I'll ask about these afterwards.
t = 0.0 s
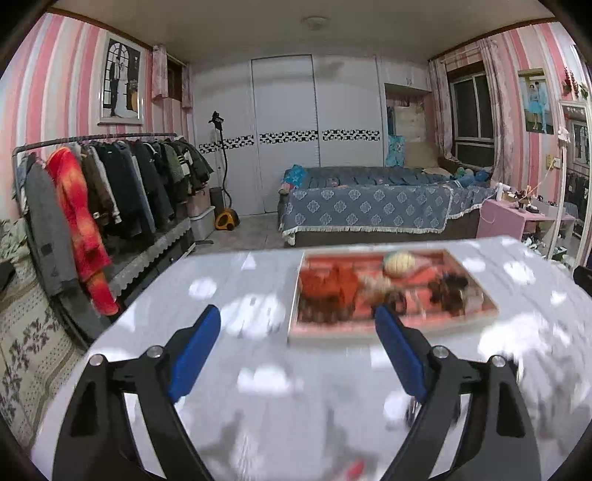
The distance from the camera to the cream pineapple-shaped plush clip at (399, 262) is 39.5 centimetres.
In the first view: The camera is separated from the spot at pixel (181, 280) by 44.5 centimetres.
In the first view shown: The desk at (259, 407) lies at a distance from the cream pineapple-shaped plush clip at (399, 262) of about 33.6 centimetres.
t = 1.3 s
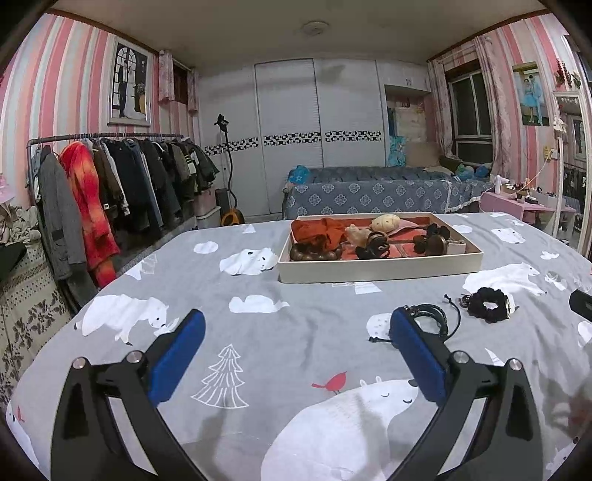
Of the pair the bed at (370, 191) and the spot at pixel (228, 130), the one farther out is the spot at pixel (228, 130).
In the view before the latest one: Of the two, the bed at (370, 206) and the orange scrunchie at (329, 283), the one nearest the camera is the orange scrunchie.
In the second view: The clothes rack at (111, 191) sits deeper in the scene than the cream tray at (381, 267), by 68.3 centimetres.
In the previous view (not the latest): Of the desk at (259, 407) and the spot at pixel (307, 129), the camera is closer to the desk at (259, 407).
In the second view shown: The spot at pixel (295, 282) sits 32.5 centimetres from the camera.
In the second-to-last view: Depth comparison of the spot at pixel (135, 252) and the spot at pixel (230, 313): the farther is the spot at pixel (135, 252).
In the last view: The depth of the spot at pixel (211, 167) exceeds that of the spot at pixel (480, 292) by 217.6 centimetres.
